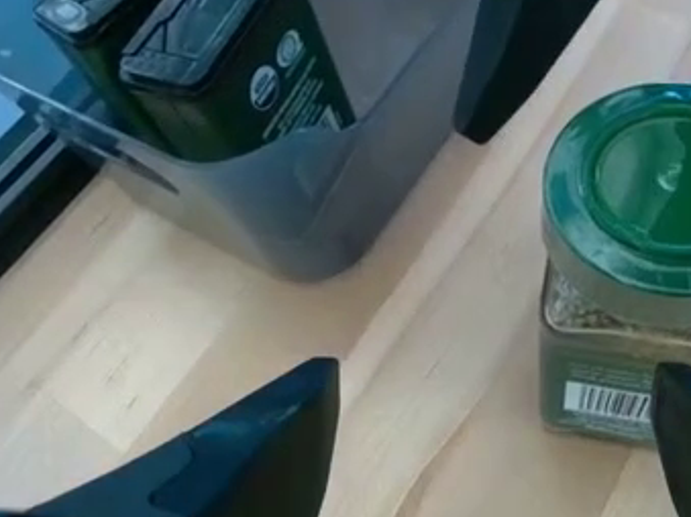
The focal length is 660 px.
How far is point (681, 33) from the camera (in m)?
0.27
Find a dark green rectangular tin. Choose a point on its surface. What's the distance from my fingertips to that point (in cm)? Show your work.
Where the fingertips would meet: at (491, 393), depth ≈ 11.0 cm
Dark green rectangular tin: at (227, 66), depth ≈ 18.4 cm
Ahead = object depth − fingertip depth = 18.4 − 11.0 = 7.4 cm
Right of the fingertips ≈ -6.7 cm
Down from the fingertips ≈ -7.8 cm
Straight-line distance = √(ahead² + right² + down²) = √(7.4² + (-6.7)² + (-7.8)²) = 12.7 cm
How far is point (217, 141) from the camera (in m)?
0.19
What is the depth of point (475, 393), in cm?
21.1
